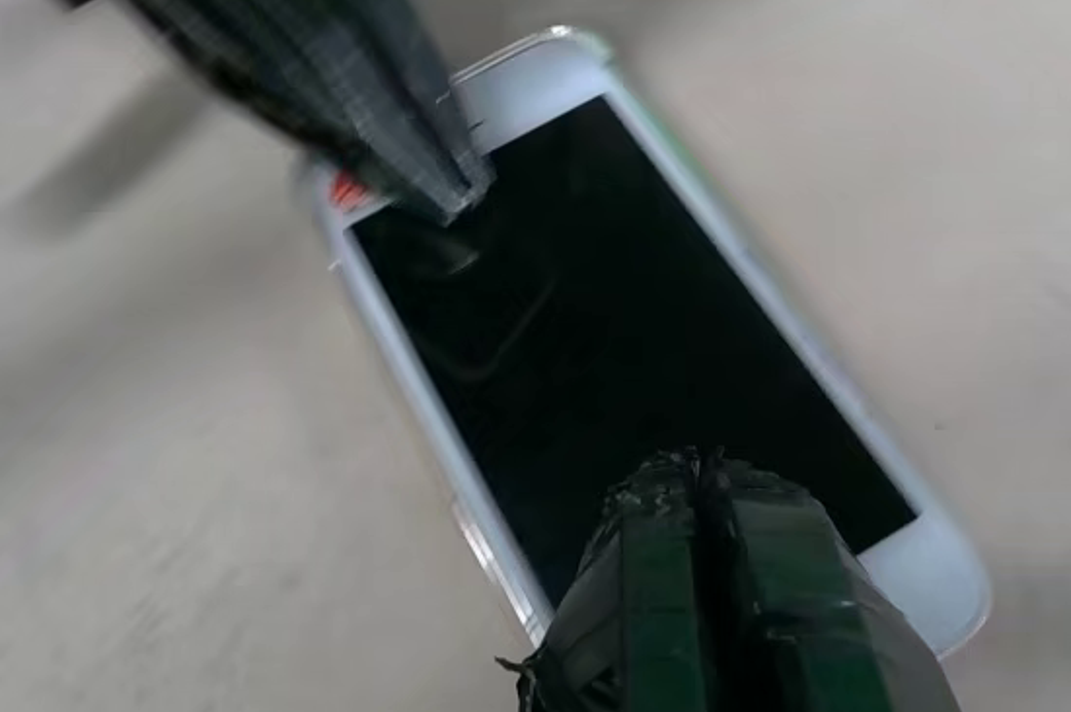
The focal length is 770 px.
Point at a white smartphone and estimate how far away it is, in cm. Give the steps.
Position in the image: (594, 323)
Edges: (465, 532), (784, 299)
Apparent size = √((784 − 465)² + (532 − 299)²) = 395 px
Actual size ≈ 5.9 cm
Depth = focal length × actual size ÷ apparent size = 770 × 5.9 ÷ 395 = 11.5 cm
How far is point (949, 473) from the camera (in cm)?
10.8
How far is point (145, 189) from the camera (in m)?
0.131
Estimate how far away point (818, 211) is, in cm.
12.1
